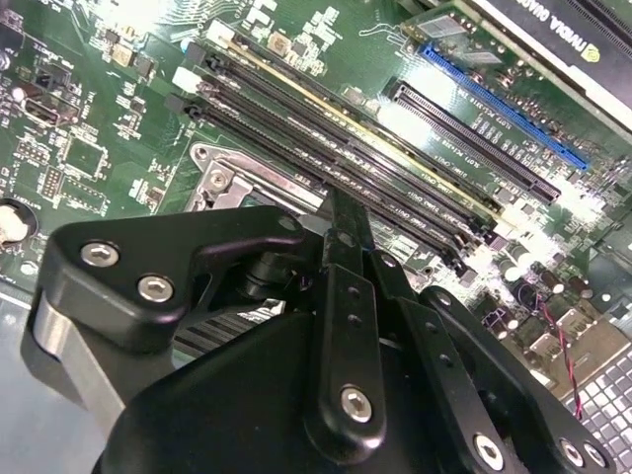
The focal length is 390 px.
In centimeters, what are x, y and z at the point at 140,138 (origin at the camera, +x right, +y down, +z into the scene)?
(-7.9, -4.3, 17.6)

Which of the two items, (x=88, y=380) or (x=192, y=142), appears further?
(x=192, y=142)

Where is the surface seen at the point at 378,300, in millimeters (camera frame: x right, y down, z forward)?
(18, 19, 111)

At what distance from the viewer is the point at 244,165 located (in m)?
0.179

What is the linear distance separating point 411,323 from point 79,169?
0.168m

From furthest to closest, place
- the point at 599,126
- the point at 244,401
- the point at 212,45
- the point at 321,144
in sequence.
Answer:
the point at 321,144 → the point at 212,45 → the point at 599,126 → the point at 244,401

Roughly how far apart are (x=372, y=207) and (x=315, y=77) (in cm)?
6.4

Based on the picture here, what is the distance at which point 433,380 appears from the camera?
7.9 centimetres

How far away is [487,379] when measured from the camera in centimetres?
10.2

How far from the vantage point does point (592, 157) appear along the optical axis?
146 mm

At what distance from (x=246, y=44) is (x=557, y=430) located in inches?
6.34

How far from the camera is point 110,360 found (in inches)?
2.67

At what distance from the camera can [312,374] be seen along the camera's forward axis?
0.071m

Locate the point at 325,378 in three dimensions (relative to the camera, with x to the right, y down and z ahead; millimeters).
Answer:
(2, 25, 67)

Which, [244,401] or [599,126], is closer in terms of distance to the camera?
[244,401]

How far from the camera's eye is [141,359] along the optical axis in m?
0.071

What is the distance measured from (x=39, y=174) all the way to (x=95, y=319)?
0.499ft

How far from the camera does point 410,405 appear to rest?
0.260ft

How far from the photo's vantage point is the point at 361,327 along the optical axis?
8.5 centimetres

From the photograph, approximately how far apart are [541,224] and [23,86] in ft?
0.792

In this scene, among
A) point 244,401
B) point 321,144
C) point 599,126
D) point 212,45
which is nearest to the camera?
point 244,401

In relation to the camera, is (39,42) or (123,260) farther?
(39,42)

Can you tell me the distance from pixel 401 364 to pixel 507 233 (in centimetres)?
13.1
